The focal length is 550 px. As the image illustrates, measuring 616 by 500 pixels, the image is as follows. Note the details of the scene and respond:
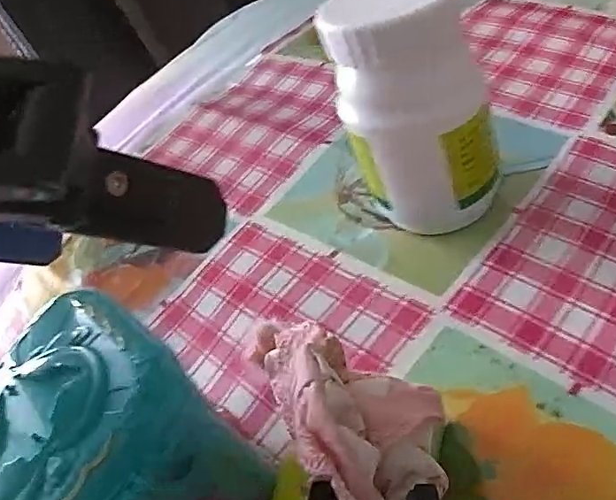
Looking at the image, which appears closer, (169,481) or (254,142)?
(169,481)

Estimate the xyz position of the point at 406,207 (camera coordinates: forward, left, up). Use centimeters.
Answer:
(22.3, -4.0, 1.8)

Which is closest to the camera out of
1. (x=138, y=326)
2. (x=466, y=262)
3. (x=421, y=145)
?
(x=138, y=326)

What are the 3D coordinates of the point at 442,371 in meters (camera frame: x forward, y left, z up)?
(0.188, -0.048, -0.043)

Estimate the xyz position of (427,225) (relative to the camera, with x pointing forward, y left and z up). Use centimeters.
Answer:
(22.8, -5.0, 1.1)

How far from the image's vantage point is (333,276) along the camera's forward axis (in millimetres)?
239

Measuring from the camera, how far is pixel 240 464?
0.481ft

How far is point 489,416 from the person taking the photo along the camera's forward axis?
6.65 inches

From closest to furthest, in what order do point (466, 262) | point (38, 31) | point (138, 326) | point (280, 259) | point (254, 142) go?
point (138, 326) < point (466, 262) < point (280, 259) < point (254, 142) < point (38, 31)

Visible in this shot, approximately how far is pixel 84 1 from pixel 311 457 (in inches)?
27.92

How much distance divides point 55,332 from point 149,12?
2.906 ft

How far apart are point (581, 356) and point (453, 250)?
0.241ft

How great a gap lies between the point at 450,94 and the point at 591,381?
11.2cm

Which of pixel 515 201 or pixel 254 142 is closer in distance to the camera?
pixel 515 201

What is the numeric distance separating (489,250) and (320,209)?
9.1cm

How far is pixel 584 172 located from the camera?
226 millimetres

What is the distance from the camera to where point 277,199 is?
0.290 meters

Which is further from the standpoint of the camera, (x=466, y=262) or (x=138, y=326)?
(x=466, y=262)

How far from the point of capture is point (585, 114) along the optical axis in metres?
0.250

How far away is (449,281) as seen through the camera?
214 millimetres

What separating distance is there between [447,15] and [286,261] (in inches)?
5.28

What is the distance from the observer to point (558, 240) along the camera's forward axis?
0.682ft

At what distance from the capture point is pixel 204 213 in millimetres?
131
